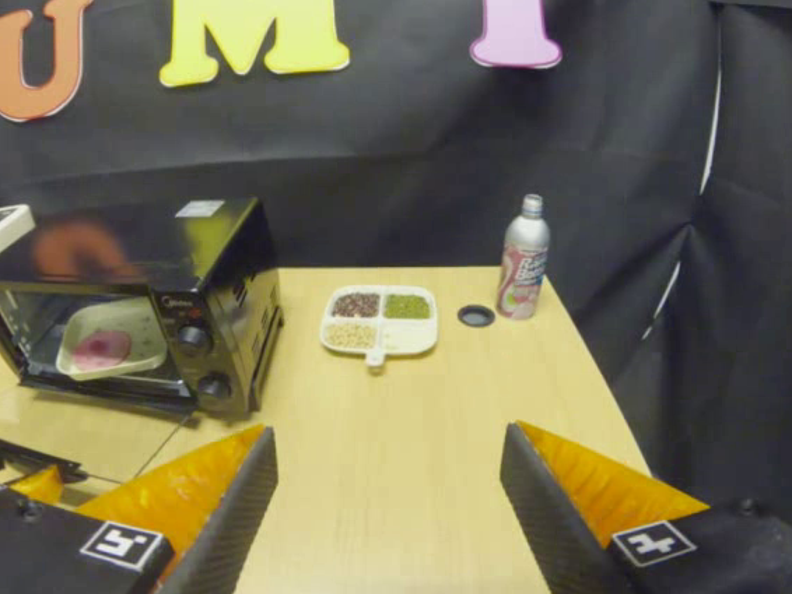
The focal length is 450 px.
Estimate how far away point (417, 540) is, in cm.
32.0
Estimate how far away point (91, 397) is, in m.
0.476
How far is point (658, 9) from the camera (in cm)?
61.9
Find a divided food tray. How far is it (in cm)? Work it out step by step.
Pixel: (374, 337)
Edges: (321, 326), (437, 326)
Size in the image = 437 - 321 = 116 px
True size: about 16.0 cm
Depth = focal length * true size / size in the image = 450 * 16.0 / 116 = 62.1 cm
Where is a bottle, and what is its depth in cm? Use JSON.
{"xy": [529, 235], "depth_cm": 57.9}
